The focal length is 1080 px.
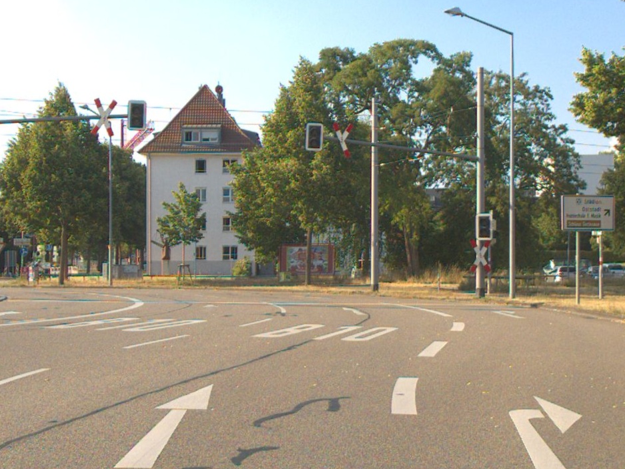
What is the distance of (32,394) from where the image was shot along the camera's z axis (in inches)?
445

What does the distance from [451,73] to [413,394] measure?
51244 mm

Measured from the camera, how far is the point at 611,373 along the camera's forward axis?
563 inches

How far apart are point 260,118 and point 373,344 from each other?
38135 millimetres

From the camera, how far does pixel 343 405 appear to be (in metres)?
11.1

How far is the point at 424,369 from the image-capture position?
14.4 meters

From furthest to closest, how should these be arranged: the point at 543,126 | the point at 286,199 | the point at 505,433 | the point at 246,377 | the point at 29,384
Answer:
the point at 543,126, the point at 286,199, the point at 246,377, the point at 29,384, the point at 505,433

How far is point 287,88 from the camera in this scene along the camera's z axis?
59115 millimetres

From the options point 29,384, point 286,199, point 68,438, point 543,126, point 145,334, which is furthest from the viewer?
point 543,126

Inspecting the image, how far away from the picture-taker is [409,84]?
60.9 meters

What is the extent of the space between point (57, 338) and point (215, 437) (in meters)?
10.3

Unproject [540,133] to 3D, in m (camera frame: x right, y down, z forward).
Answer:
(14.53, -6.16, 69.27)

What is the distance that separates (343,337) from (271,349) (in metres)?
3.04

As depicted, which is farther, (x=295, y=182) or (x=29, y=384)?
(x=295, y=182)

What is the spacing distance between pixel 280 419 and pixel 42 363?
5.79m

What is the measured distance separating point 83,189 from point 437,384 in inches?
2202

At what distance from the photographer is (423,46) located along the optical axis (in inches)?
2470

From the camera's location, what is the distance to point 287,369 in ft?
47.1

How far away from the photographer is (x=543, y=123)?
73071 millimetres

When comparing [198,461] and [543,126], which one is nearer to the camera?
[198,461]

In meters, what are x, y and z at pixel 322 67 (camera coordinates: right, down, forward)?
(0.58, -9.14, 61.97)

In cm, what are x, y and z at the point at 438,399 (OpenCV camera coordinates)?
(134, 168, 1150)
